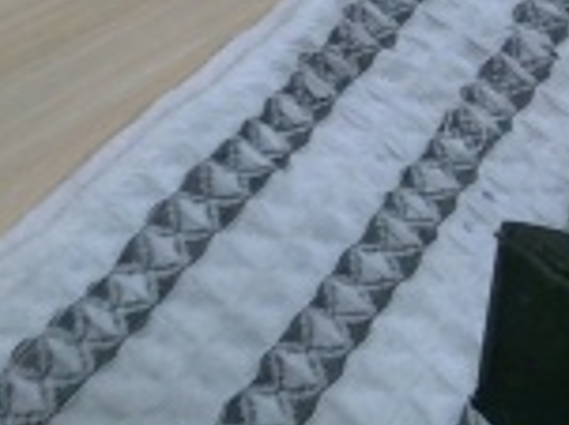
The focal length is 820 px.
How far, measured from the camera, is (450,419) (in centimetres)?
17.2

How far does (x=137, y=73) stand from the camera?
19.5 cm

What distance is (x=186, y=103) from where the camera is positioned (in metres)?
0.194

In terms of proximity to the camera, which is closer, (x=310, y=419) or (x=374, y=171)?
(x=310, y=419)

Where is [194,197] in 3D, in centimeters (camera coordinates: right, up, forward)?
(-2.0, 0.3, 18.0)

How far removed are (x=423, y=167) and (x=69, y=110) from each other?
8.5 centimetres

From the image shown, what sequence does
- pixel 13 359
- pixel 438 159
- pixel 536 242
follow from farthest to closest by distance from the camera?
pixel 438 159
pixel 13 359
pixel 536 242

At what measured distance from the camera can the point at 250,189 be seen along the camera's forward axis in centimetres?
18.6

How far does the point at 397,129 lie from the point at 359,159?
0.58 inches

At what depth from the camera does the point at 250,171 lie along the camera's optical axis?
18.8 cm

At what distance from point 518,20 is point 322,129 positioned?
7.4 cm

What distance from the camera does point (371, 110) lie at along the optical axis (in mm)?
208

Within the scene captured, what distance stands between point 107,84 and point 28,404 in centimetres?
8.0

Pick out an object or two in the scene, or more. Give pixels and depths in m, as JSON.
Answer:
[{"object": "cloth", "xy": [390, 268], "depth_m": 0.185}]

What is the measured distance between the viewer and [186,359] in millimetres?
162

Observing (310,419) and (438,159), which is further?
(438,159)

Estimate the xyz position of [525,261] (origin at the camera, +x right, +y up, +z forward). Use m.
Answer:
(0.026, -0.005, 0.096)

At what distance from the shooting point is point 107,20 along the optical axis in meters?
0.201
